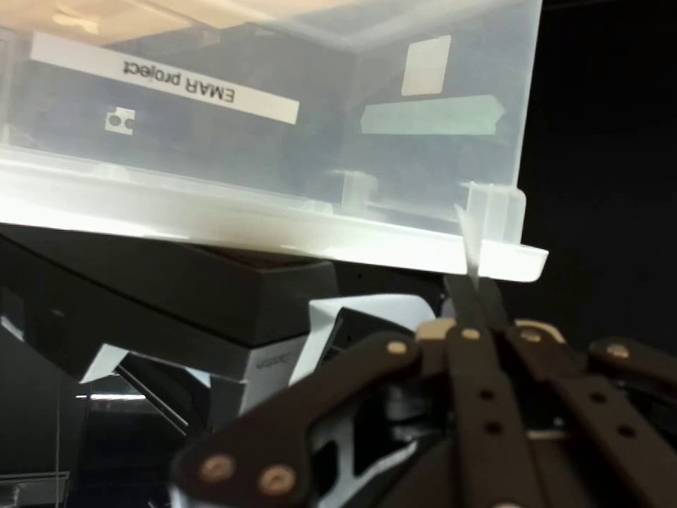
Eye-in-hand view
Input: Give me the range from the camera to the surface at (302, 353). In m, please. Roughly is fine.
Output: About 0.20 meters.
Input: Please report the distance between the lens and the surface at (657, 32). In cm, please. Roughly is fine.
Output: About 50 centimeters.
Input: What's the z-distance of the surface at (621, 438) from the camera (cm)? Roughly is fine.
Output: About 8 centimeters.
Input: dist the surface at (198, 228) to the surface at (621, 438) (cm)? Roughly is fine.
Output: About 14 centimeters.
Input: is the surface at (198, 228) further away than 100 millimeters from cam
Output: Yes.
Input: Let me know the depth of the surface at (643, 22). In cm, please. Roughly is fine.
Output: About 51 centimeters.
